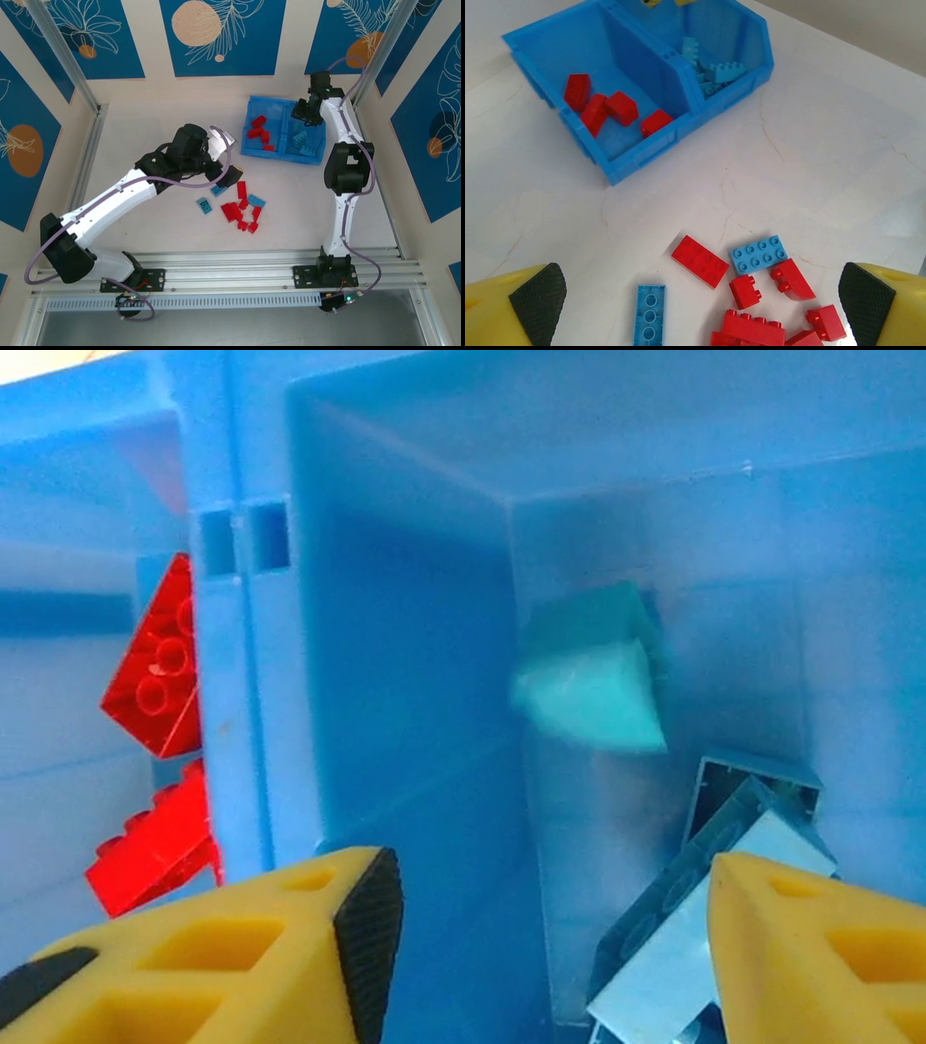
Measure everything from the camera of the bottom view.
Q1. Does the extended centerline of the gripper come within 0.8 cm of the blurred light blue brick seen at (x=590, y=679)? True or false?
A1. False.

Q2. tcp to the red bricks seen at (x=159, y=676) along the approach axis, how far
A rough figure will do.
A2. 12 cm.

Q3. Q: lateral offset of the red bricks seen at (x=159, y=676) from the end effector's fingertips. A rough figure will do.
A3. Left: 13 cm.

